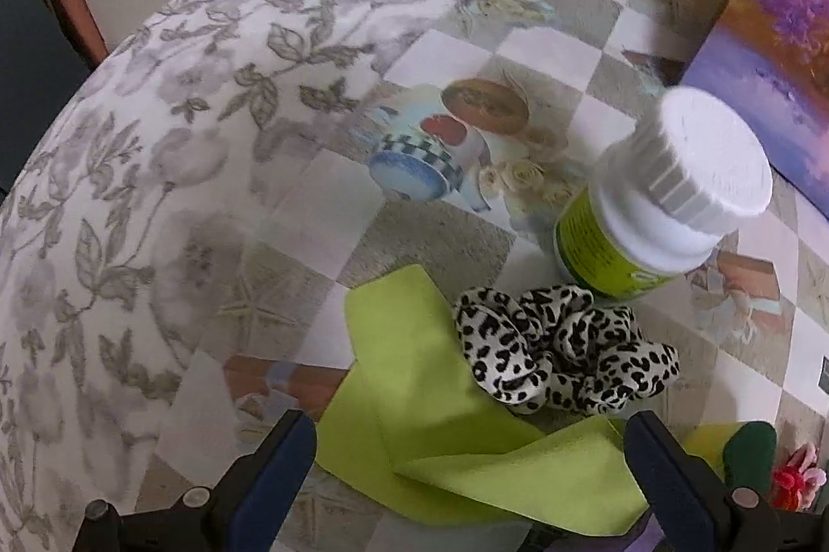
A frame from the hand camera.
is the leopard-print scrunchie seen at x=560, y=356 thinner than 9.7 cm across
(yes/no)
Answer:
Yes.
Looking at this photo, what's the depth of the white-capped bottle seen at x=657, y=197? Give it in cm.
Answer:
Around 10.8 cm.
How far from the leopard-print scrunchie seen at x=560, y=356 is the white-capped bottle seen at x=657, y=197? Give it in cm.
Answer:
Around 7.7 cm.
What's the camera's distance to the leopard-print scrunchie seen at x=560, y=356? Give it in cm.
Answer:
Around 16.0 cm.
